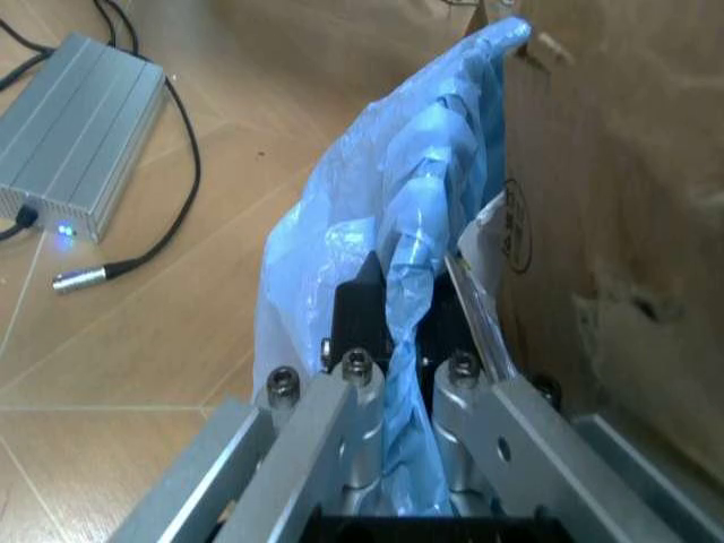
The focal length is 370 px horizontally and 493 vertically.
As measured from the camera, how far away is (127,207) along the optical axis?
0.50 m

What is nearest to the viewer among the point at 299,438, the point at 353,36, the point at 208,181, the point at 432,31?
the point at 299,438

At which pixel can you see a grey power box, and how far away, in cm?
(79, 130), 48.4 cm

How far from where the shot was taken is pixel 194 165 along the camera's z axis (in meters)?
0.57

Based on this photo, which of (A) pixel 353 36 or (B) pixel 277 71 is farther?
(A) pixel 353 36

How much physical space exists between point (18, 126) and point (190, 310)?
0.889ft

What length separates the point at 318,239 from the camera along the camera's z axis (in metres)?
0.15

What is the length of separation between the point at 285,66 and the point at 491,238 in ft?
2.45

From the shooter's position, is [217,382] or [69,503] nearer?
[69,503]

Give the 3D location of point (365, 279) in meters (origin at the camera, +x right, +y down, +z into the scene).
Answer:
(0.003, 0.002, 0.118)

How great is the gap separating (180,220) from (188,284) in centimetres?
8.2

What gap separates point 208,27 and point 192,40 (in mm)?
52

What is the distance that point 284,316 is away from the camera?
0.16 meters

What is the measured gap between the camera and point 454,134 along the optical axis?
0.13 m

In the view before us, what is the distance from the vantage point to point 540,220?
99 millimetres

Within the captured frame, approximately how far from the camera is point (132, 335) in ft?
1.42

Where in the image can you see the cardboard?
[611,191]

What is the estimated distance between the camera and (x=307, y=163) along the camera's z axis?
0.67m

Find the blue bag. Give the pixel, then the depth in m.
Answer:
[329, 260], 0.145 m

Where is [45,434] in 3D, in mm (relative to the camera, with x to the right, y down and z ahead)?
(-311, 122, 363)
